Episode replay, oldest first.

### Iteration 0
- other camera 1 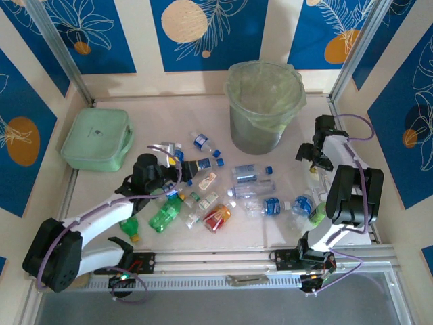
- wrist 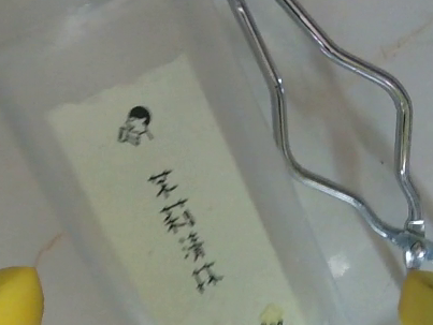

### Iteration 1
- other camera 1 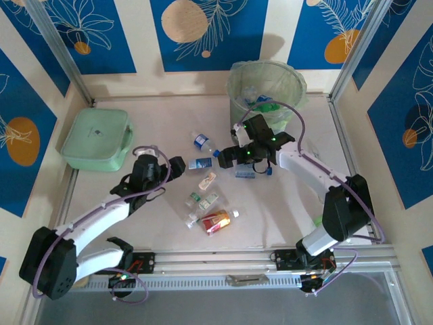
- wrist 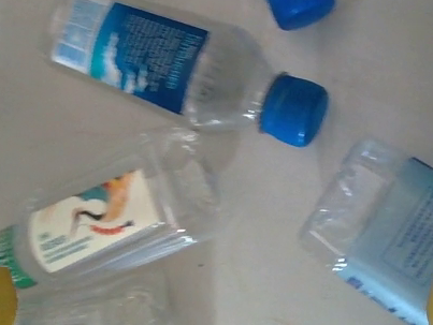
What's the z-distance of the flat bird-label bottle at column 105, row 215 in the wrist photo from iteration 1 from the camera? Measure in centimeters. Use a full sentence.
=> Measured from the camera, the flat bird-label bottle at column 105, row 215 in the wrist photo from iteration 1 is 19.7 cm away.
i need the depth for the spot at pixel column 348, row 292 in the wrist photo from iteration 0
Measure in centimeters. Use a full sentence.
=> The spot at pixel column 348, row 292 in the wrist photo from iteration 0 lies at roughly 16.2 cm from the camera.
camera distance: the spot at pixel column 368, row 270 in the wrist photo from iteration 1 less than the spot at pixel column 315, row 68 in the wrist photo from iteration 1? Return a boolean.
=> true
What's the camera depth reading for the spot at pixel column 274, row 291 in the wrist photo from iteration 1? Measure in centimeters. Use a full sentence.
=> Seen from the camera, the spot at pixel column 274, row 291 in the wrist photo from iteration 1 lies at a depth of 22.8 cm.
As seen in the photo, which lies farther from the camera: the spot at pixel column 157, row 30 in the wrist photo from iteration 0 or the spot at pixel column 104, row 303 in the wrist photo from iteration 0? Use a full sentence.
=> Checking the spot at pixel column 157, row 30 in the wrist photo from iteration 0 against the spot at pixel column 104, row 303 in the wrist photo from iteration 0, the farther from the camera turns out to be the spot at pixel column 104, row 303 in the wrist photo from iteration 0.
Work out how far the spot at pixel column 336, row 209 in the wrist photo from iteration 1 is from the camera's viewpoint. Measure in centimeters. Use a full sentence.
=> The image puts the spot at pixel column 336, row 209 in the wrist photo from iteration 1 at a depth of 17.0 cm.
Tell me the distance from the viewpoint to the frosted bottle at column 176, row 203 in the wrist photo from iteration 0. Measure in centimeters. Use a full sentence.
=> From where the picture was taken, the frosted bottle at column 176, row 203 in the wrist photo from iteration 0 is about 9.3 cm away.
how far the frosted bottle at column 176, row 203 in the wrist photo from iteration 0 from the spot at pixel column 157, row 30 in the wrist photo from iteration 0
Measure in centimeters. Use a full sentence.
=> Measured point to point, the frosted bottle at column 176, row 203 in the wrist photo from iteration 0 and the spot at pixel column 157, row 30 in the wrist photo from iteration 0 are 3.7 cm apart.
